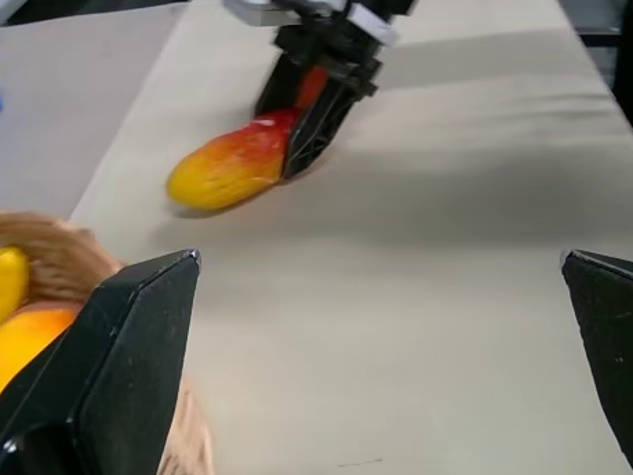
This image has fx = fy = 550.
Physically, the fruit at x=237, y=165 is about 8.3 centimetres in length.
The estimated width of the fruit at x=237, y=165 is 4.1 centimetres.
